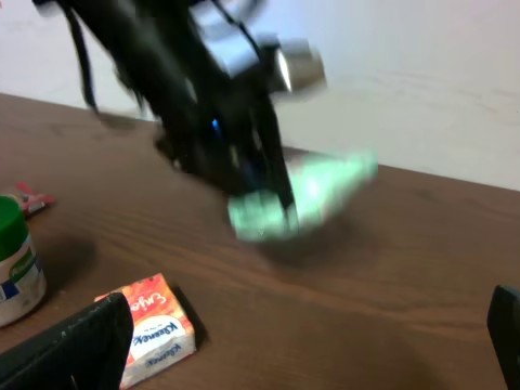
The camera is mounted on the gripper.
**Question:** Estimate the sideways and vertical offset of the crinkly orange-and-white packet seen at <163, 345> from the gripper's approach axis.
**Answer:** left 0.097 m, down 0.119 m

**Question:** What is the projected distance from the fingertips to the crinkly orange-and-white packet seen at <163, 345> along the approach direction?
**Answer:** 0.099 m

